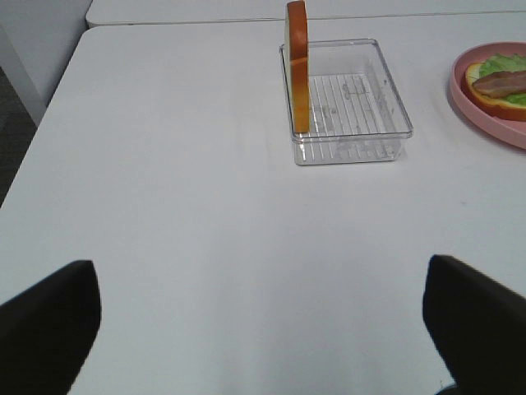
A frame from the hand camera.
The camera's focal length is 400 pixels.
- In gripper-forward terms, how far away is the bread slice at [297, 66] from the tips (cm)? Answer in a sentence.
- That'd be 35.6 centimetres.
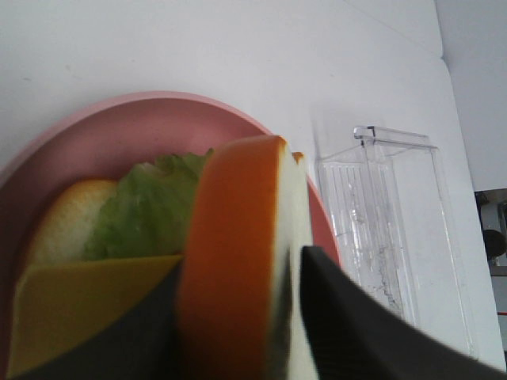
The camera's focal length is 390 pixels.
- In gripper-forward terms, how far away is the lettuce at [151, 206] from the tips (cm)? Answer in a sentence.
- That'd be 3.6 centimetres.
